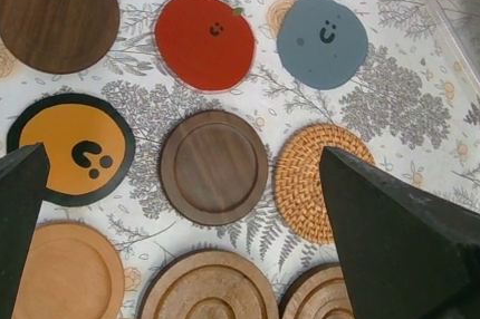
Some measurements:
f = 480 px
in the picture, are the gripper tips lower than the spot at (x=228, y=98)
yes
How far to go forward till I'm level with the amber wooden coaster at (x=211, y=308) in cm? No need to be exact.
3
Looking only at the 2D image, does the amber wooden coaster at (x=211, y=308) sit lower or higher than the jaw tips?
lower
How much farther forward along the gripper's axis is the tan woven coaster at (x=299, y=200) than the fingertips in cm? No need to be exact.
11
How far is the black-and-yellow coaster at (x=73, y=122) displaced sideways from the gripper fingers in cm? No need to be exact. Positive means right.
-8
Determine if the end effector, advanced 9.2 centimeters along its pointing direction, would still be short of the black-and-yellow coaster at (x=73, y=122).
yes
